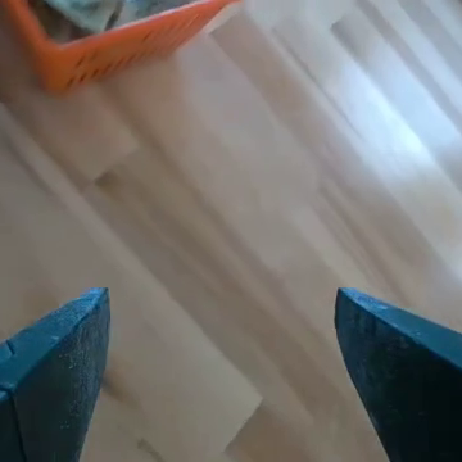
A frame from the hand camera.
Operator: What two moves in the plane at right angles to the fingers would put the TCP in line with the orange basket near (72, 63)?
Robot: It needs 6.0 cm left and 6.1 cm up.
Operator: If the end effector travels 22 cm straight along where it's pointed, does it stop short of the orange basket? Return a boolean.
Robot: false
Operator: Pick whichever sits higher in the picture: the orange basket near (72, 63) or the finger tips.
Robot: The orange basket near (72, 63) is higher in the picture.
